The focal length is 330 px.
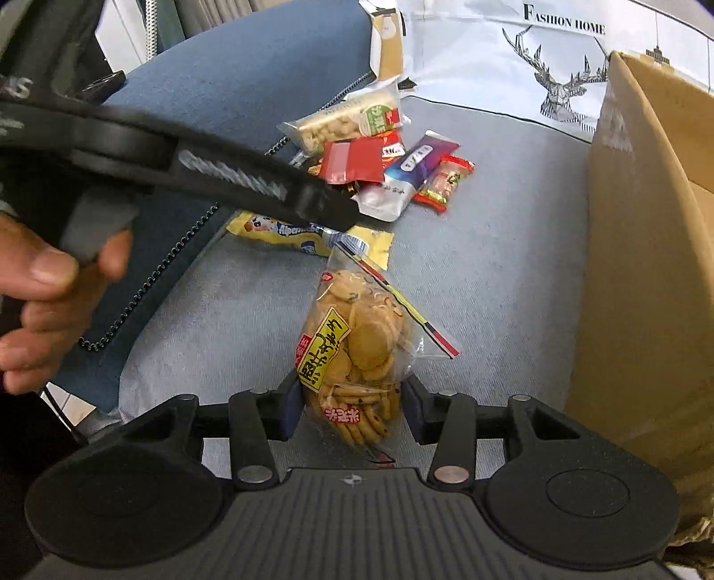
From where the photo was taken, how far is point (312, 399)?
11.6cm

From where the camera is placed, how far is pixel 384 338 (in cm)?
11.7

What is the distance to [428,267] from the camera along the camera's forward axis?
0.745ft

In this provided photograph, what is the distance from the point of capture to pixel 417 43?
0.41 m

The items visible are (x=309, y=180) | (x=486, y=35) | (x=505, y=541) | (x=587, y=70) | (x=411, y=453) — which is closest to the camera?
(x=505, y=541)

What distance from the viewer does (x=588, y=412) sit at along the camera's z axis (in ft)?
0.41

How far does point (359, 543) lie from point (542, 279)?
0.21m

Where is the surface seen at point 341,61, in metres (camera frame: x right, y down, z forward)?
(-0.015, -0.297, 0.337)

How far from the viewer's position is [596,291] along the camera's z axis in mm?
166

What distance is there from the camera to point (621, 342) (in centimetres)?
11.3

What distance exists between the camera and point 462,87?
1.271 ft

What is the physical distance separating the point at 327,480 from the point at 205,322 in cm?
20.1

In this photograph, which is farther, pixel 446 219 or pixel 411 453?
pixel 446 219

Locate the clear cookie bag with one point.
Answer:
(357,348)

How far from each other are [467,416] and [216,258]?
0.24m

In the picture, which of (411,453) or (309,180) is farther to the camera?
(411,453)

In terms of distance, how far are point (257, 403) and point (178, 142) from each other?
3.97 inches

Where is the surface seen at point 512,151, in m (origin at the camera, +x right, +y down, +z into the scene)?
(0.161, -0.153, 0.287)
